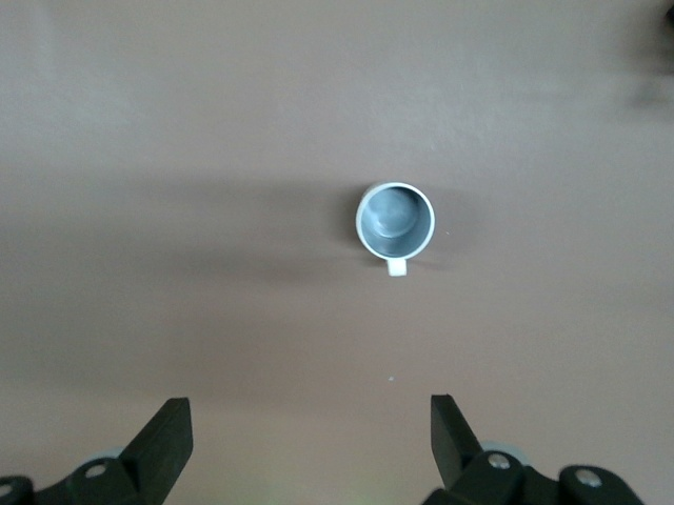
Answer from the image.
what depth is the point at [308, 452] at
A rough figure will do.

It's roughly 64 cm from the lens.

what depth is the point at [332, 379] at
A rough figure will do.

It's roughly 60 cm from the lens.

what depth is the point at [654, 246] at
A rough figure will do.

It's roughly 52 cm from the lens.

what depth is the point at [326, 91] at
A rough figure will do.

It's roughly 50 cm from the lens.

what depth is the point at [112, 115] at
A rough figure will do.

It's roughly 53 cm from the lens.

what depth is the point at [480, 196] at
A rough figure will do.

It's roughly 52 cm from the lens.

